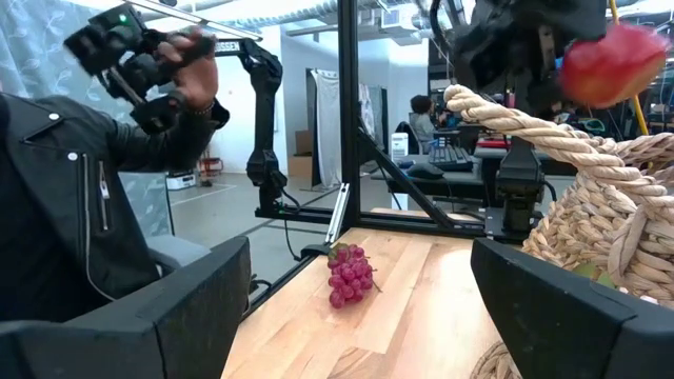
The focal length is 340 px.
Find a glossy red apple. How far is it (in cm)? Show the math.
Pixel: (612, 66)
Opposite edges: (603, 38), (629, 96)
Span in the image = sqrt((629 - 603)**2 + (96 - 38)**2) = 64 px
Real span ~ 5.1 cm
Depth = focal length * real span / span in the image = 340 * 5.1 / 64 = 27.1 cm
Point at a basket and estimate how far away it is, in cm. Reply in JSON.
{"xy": [605, 227], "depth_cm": 19.4}
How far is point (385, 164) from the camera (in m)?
0.772
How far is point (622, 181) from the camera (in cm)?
14.1
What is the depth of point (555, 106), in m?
0.352
